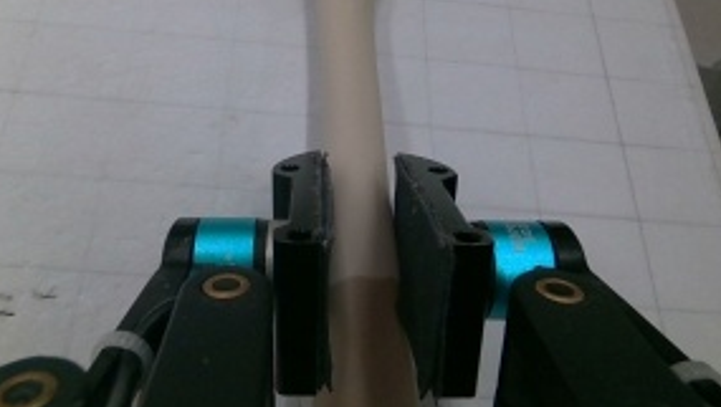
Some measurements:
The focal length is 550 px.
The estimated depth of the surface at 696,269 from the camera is 13.0 centimeters.
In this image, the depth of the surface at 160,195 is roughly 11.2 centimeters.
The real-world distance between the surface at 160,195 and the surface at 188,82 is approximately 2.9 centimeters.
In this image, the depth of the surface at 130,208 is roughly 11.0 centimeters.
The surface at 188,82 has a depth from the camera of 12.3 centimeters.
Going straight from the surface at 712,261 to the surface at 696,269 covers 0.5 centimeters.
